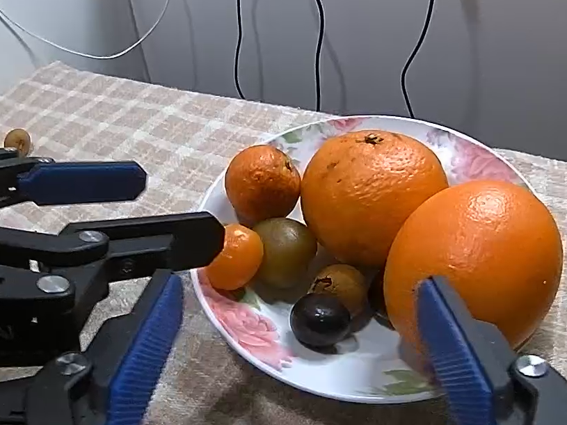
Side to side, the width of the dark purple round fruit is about 2.3 centimeters.
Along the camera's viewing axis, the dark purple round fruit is 15.8 centimeters out.
